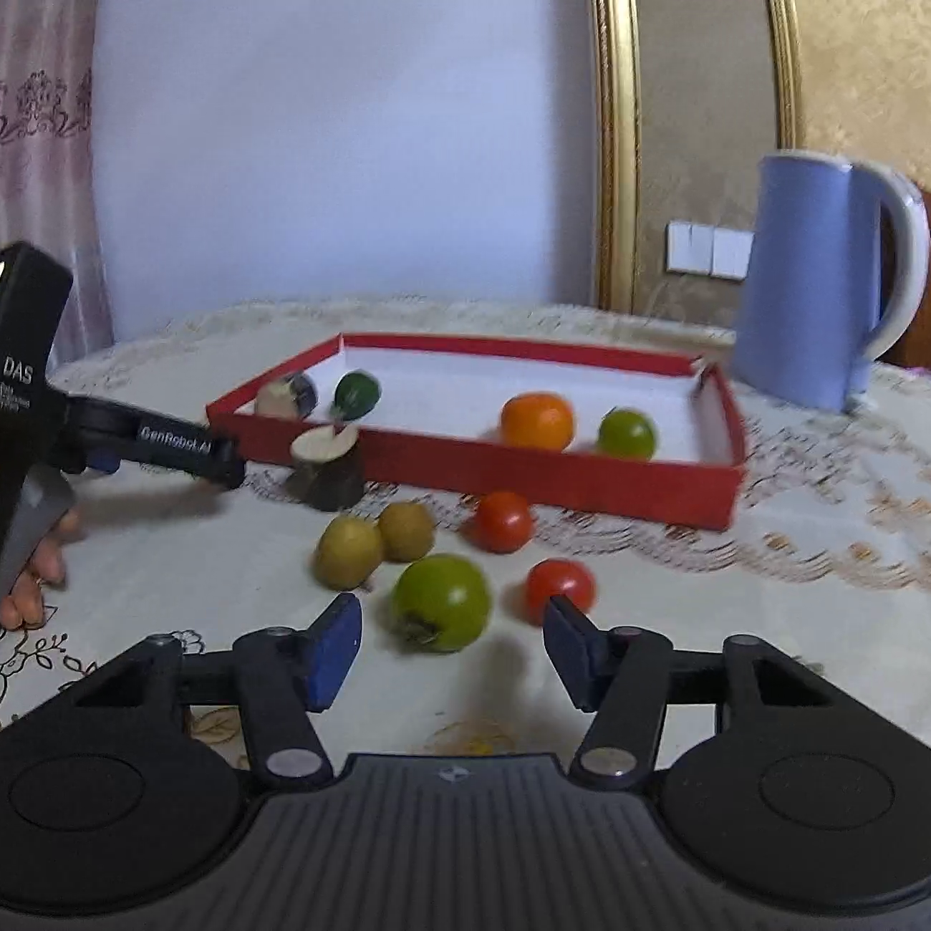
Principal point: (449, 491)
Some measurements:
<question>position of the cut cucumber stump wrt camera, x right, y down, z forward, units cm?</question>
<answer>-6.0, -0.5, 25.3</answer>
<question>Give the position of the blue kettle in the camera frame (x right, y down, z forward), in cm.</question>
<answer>31.5, -16.6, 35.1</answer>
